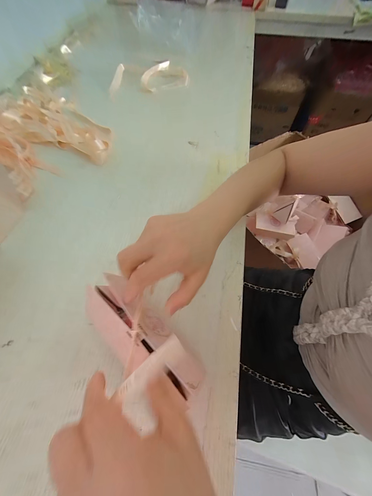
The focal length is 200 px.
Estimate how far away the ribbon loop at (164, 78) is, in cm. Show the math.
Opposite edges: (140, 83), (187, 74)
True size ≈ 14.5 cm
Size in the image = √((187 − 140)² + (83 − 74)²) = 48 px
Depth = focal length × true size / size in the image = 200 × 14.5 / 48 = 60.4 cm
